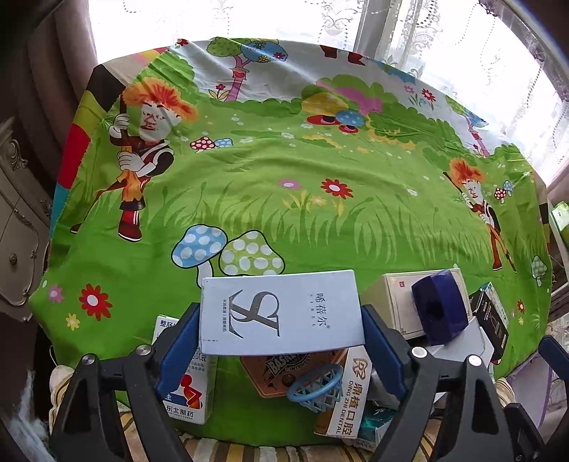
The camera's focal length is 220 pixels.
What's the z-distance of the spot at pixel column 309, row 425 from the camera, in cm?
13.0
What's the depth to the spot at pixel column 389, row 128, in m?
0.352
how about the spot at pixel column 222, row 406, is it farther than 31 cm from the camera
no
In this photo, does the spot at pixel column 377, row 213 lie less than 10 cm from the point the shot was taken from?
no
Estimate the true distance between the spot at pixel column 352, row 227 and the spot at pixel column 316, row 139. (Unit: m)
0.173
